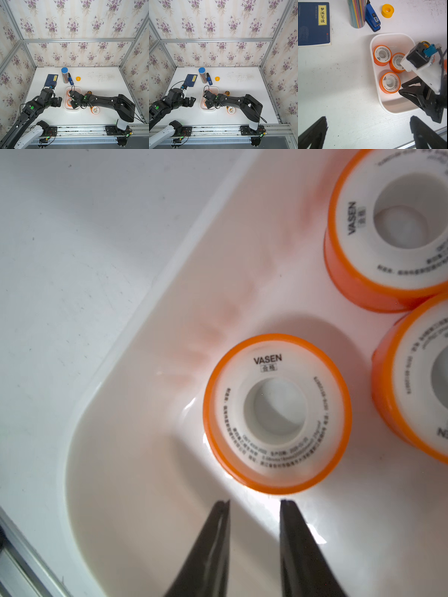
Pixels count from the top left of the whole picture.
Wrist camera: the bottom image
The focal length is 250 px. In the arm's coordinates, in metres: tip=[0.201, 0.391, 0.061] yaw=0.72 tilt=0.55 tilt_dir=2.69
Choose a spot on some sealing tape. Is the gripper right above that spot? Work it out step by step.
Sealing tape: at (276, 412)
Going straight down, the gripper lands at: (261, 493)
Gap right in the picture ~ 0.003 m
Gap up in the picture ~ 0.031 m
Picture right, in the arm's axes = (cos(yaw), sin(yaw)) = (cos(0.72), sin(0.72)) = (0.752, 0.659)
Picture up, in the arm's axes = (-sin(yaw), cos(yaw)) = (-0.659, 0.752)
Move = gap right * picture right + gap up * picture up = 0.003 * (0.752, 0.659) + 0.031 * (-0.659, 0.752) = (-0.018, 0.025) m
New position = tip + move = (0.201, 0.391) + (-0.018, 0.025) = (0.183, 0.416) m
Distance to move = sqrt((-0.018)**2 + 0.025**2) = 0.031 m
Lined up (within 0.02 m)? 0.031 >= 0.02, so no
